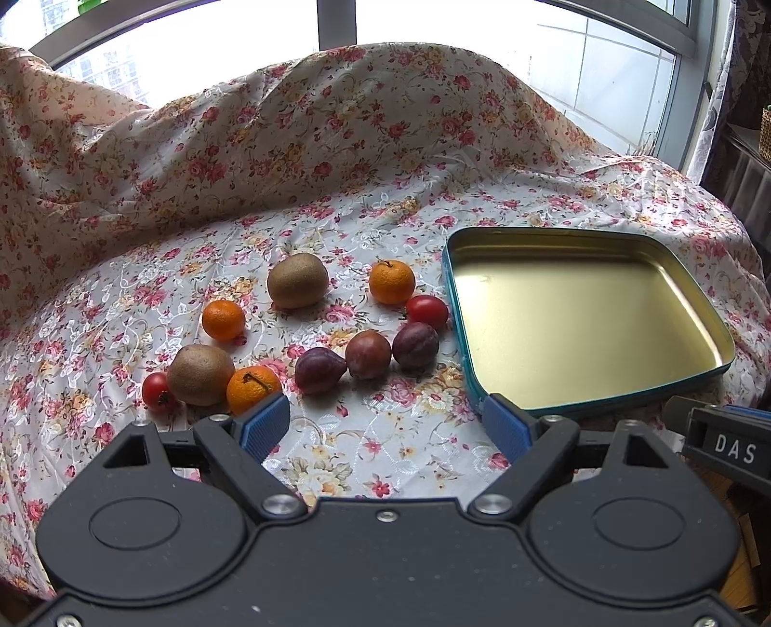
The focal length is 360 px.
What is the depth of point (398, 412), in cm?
26.3
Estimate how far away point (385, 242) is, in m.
0.409
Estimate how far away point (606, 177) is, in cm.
51.5
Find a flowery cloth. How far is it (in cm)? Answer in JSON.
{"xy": [135, 214], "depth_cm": 40.4}
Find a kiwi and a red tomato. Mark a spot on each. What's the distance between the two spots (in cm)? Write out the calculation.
Kiwi: pixel (298, 281), depth ≈ 31.4 cm
Red tomato: pixel (424, 307), depth ≈ 30.3 cm
Gap in the image plane ≈ 11.3 cm
Depth gap = 31.4 - 30.3 = 1.1 cm
Total distance = √(gap in the image plane² + depth gap²) = √(11.3² + 1.1²) = 11.4 cm
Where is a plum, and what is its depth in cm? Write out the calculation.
Position in the image: (319, 366)
Edge pixels: (302, 392), (332, 350)
Apparent span = √((332 - 302)² + (392 - 350)²) = 52 px
Physical span ≈ 3.9 cm
Depth = focal length × physical span / apparent span = 360 × 3.9 / 52 = 27.0 cm
